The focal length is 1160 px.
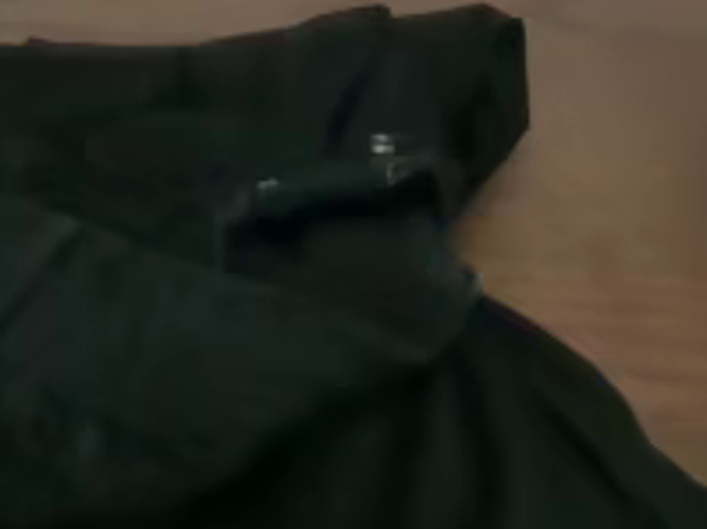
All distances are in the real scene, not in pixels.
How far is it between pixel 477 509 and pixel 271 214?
9.7cm

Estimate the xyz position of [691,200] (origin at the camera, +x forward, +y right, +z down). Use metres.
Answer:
(0.403, 0.116, -0.023)

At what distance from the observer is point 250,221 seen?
30.5 cm

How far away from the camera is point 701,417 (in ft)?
1.07

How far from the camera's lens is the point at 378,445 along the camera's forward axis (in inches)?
9.94

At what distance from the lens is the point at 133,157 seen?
1.074ft

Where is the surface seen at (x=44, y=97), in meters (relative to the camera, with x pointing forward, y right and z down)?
(0.363, -0.099, -0.054)

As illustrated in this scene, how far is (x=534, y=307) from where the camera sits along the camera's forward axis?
36.3 centimetres

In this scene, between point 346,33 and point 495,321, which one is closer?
point 495,321

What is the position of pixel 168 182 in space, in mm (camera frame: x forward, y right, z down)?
(319, -51, -23)

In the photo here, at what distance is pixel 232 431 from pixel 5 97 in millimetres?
170

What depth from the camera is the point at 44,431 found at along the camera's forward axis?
0.25m

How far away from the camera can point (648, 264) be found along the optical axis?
1.235 feet

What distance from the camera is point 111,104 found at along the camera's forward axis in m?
0.36

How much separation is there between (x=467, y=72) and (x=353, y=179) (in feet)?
0.25

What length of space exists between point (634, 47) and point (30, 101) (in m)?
0.26

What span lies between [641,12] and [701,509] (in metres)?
0.31

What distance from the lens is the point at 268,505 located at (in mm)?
245

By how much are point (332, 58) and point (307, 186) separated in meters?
0.08
